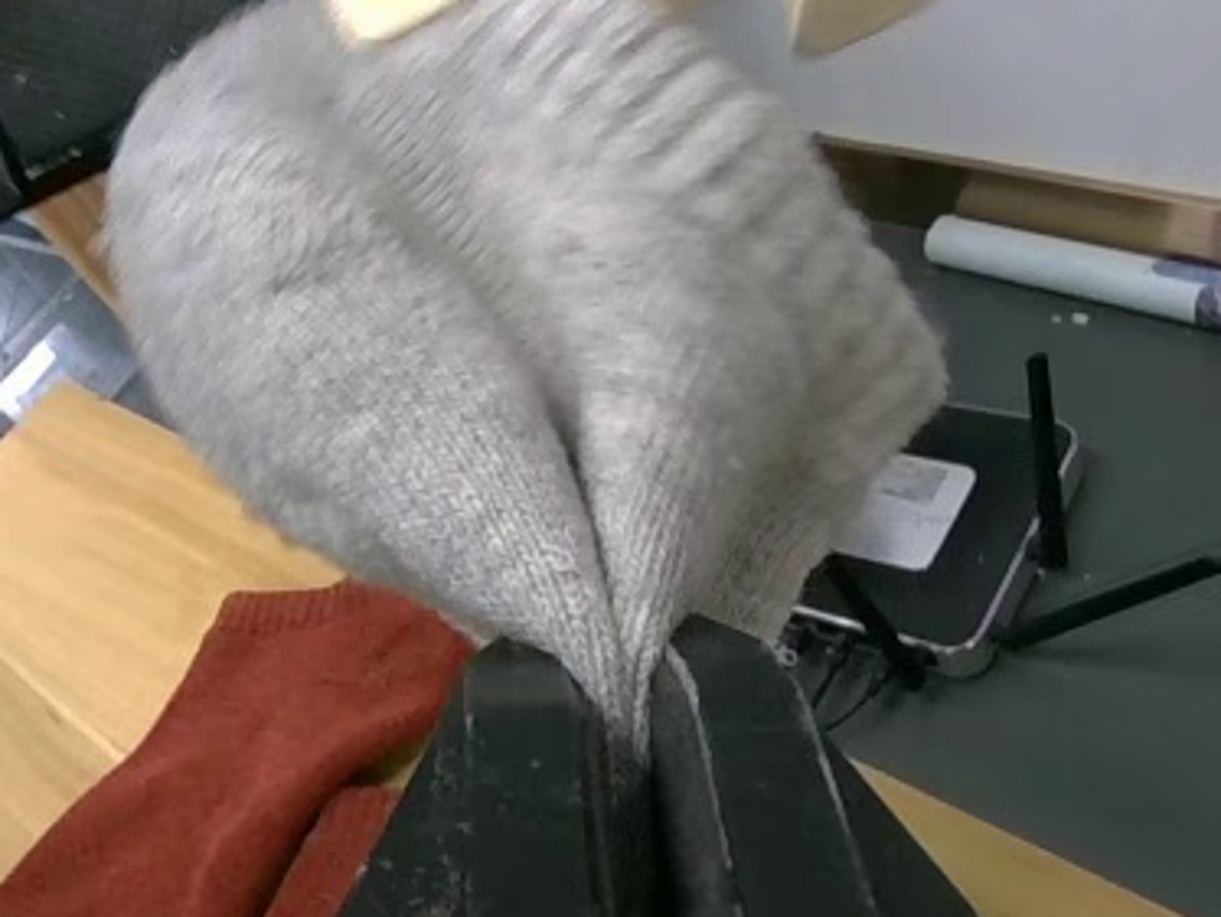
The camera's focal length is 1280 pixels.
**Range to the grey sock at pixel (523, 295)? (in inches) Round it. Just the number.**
4

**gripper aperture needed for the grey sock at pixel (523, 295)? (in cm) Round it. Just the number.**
7

